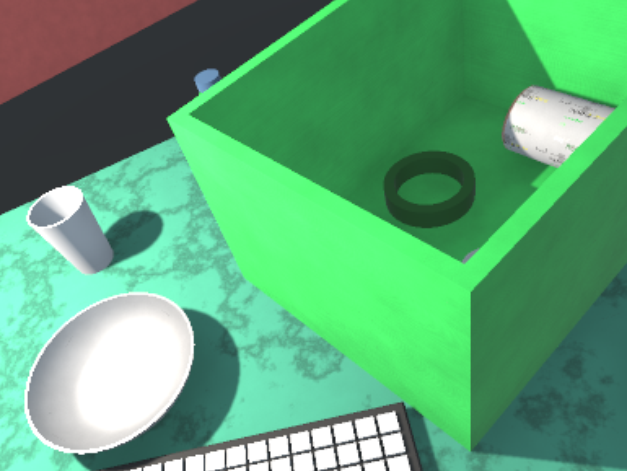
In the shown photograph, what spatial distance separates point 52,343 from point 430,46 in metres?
0.53

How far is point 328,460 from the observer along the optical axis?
1.499 feet

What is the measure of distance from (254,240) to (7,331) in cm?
35.6

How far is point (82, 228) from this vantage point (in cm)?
63.7

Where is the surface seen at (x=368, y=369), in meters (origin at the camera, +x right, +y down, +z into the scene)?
(0.050, 0.122, 0.512)

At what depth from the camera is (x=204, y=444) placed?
507mm

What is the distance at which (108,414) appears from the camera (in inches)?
21.39

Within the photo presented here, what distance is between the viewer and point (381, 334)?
1.418 feet

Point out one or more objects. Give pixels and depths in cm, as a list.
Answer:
- bowl (109, 374): 57.6 cm
- cup (74, 230): 62.9 cm

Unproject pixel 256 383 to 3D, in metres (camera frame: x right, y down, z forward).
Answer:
(-0.056, 0.144, 0.538)

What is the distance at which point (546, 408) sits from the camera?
0.47 meters

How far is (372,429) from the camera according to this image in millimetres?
467

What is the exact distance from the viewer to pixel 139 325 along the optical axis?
598mm
